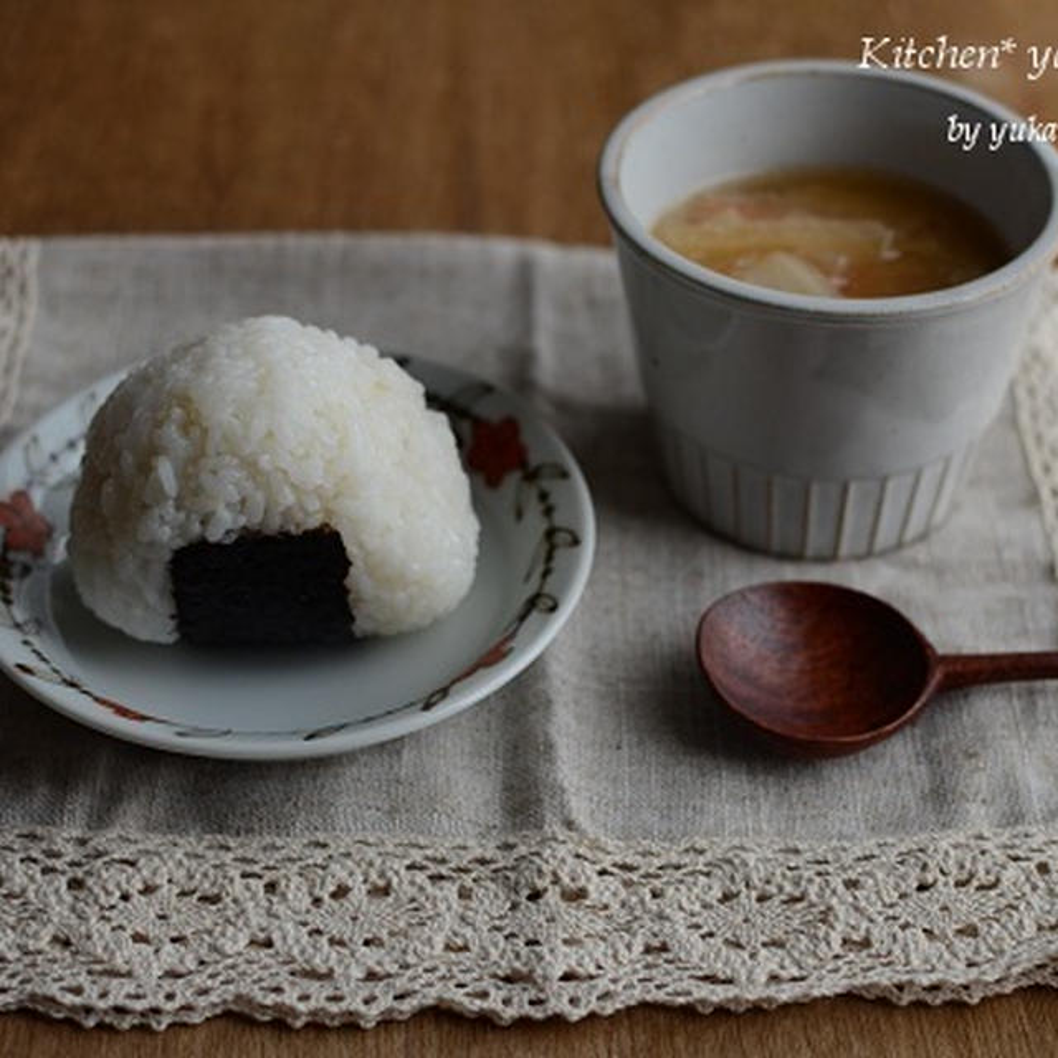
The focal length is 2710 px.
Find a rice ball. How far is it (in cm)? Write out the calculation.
Pixel: (271, 495)
Endpoints: (76, 495), (470, 498)
Size in pixels = √((470 − 76)² + (498 − 495)²) = 394 px
Real size ≈ 8.0 cm
Depth = focal length × real size / size in pixels = 2710 × 8.0 / 394 = 55.0 cm
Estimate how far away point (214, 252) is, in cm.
69.1
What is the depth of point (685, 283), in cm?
56.6
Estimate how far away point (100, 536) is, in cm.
54.9
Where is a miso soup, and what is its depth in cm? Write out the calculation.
Pixel: (835, 232)
Endpoints: (657, 222), (1004, 245)
Size in pixels = √((1004 − 657)² + (245 − 222)²) = 348 px
Real size ≈ 7.8 cm
Depth = focal length × real size / size in pixels = 2710 × 7.8 / 348 = 60.7 cm
